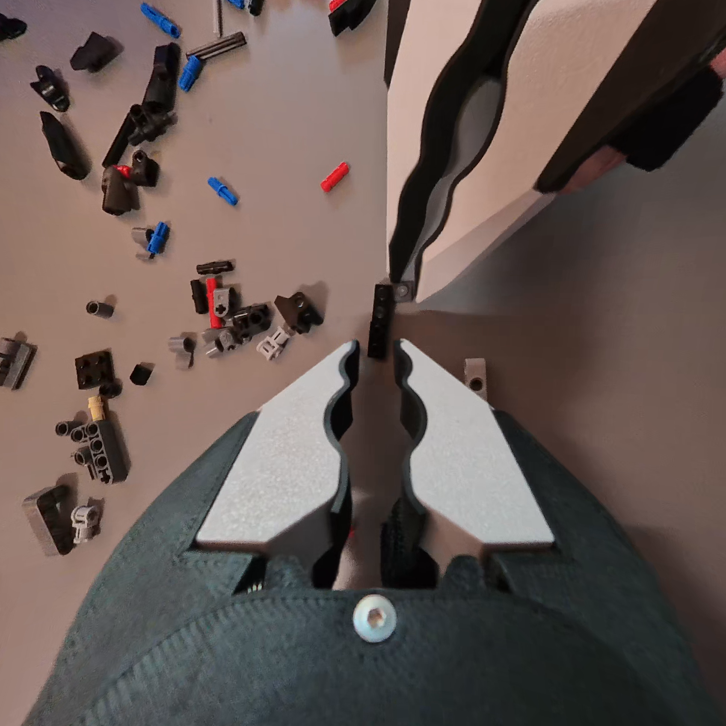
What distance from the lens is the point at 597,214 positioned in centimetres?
15.0

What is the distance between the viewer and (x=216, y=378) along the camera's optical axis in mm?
169

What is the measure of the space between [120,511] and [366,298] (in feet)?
0.511

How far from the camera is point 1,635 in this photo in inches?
6.62

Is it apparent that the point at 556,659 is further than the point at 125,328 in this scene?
No

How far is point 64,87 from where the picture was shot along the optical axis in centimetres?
20.3

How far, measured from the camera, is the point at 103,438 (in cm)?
16.6

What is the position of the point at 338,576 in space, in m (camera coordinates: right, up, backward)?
(-0.010, -0.094, -0.147)

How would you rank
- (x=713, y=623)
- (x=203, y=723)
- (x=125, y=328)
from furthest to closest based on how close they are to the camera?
(x=125, y=328)
(x=713, y=623)
(x=203, y=723)

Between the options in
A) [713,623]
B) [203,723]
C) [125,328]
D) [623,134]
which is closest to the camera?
[203,723]

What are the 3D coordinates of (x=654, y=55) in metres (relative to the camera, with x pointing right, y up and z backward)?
(0.060, 0.062, -0.071)

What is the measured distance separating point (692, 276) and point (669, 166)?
49mm

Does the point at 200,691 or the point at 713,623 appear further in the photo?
the point at 713,623

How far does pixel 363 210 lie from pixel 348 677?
16.8cm

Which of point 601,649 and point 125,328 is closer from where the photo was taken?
point 601,649

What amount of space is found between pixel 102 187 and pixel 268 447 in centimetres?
18.1

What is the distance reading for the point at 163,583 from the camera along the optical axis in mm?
57

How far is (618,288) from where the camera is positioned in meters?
0.145

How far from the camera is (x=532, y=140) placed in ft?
0.300

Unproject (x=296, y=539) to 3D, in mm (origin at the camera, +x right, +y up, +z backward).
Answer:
(-13, -34, -65)

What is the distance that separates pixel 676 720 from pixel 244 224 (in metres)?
0.202

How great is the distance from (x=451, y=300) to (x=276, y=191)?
0.102m

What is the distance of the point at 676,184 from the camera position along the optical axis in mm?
146
